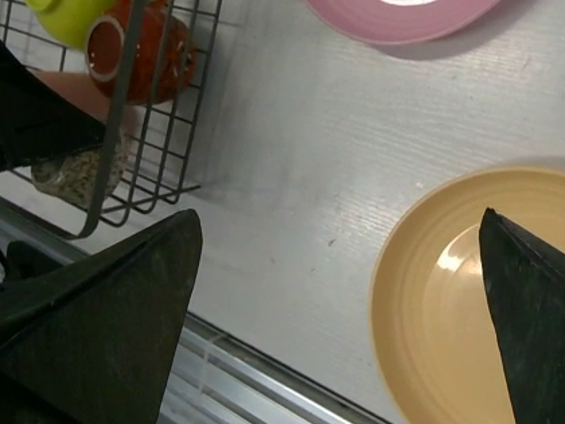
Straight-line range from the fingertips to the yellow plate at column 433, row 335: 0.242m.
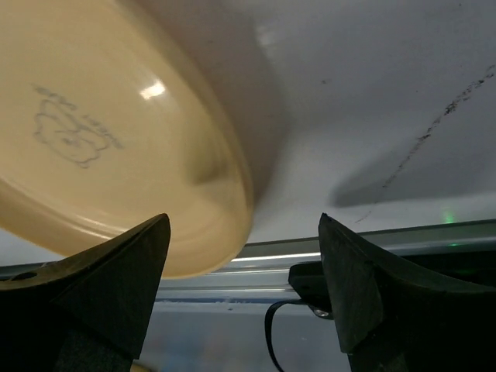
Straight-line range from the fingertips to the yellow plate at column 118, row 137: 0.074m.
